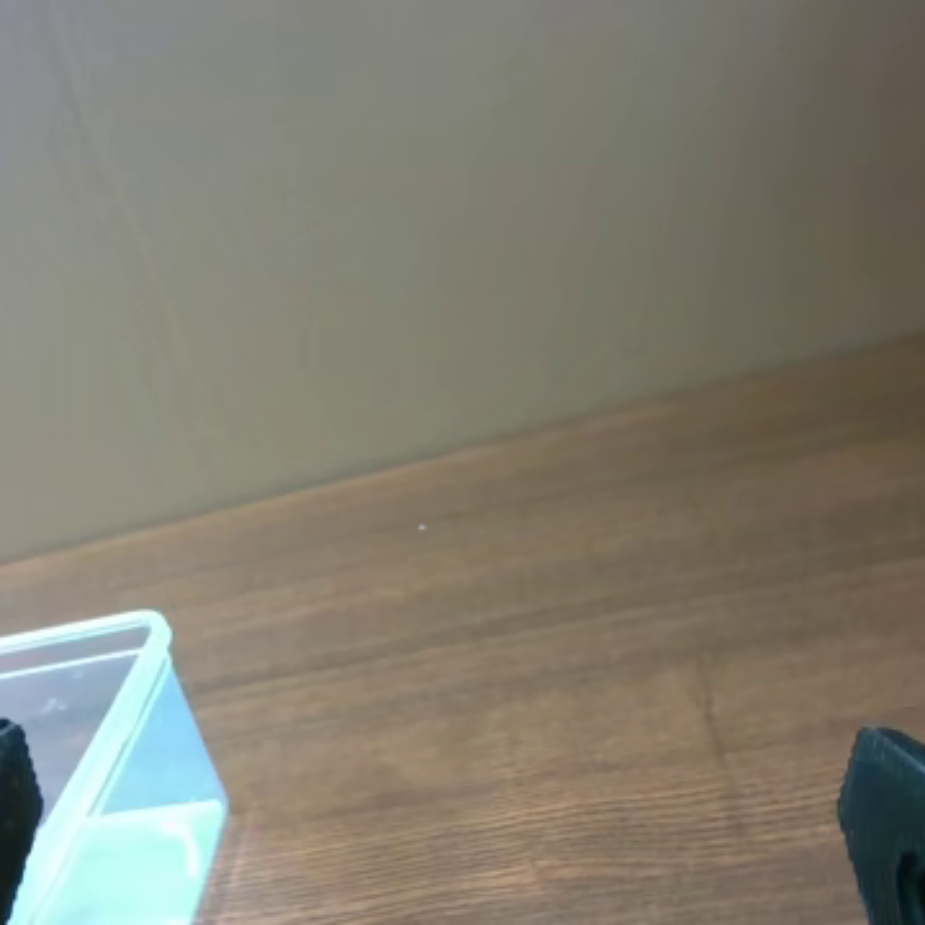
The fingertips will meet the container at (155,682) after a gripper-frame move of 8.3 cm left, 8.7 cm down and 11.9 cm forward.
